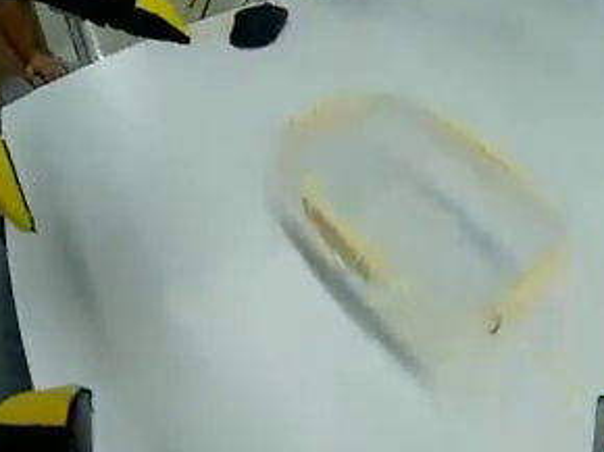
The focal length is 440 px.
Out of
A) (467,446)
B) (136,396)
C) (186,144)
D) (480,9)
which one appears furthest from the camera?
(480,9)

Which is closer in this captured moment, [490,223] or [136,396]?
[136,396]

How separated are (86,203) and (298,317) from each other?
8.48 inches

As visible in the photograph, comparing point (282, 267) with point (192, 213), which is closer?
point (282, 267)

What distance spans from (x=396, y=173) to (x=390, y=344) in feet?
0.501

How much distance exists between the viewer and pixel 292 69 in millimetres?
469

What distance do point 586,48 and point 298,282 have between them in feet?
1.807

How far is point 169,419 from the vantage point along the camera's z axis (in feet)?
0.775

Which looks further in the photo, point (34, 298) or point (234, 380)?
point (34, 298)

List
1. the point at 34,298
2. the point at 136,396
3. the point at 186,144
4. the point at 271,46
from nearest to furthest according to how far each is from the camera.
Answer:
1. the point at 136,396
2. the point at 34,298
3. the point at 186,144
4. the point at 271,46

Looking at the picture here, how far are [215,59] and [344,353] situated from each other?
38.8 centimetres

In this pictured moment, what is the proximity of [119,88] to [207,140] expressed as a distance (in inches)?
6.65

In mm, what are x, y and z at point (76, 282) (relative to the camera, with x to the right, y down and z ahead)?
(-172, 46, 301)

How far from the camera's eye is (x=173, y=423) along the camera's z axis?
23.4cm

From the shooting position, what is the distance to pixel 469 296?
27.8 cm

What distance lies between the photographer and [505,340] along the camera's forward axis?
0.836 feet

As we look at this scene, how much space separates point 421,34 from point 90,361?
0.524 m

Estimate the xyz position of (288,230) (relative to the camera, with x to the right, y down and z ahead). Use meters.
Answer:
(-0.010, 0.003, 0.324)

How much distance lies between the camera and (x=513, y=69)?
462 millimetres

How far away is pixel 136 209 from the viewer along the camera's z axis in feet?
1.133

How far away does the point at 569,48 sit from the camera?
1.654 feet

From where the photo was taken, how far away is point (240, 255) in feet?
1.022

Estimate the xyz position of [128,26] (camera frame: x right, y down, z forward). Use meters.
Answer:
(-0.110, -0.120, 0.235)
